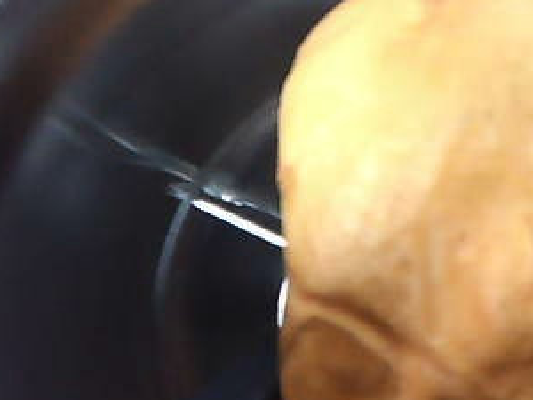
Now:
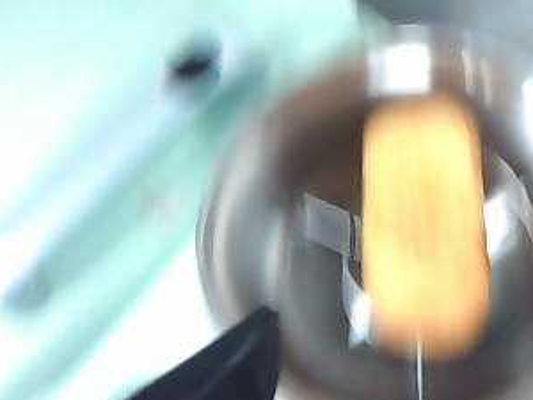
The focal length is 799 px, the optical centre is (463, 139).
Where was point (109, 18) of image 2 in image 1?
out of view
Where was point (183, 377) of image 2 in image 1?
on the gripper
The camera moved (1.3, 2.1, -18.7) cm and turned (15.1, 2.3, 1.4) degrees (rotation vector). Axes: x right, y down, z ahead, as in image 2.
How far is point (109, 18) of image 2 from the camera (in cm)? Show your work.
Same point in image 1: out of view, so can't triangulate
Depth ≈ 34.7 cm
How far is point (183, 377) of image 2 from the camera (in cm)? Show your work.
Same point in image 1: it moves with the camera, so can't triangulate
Depth ≈ 9.7 cm
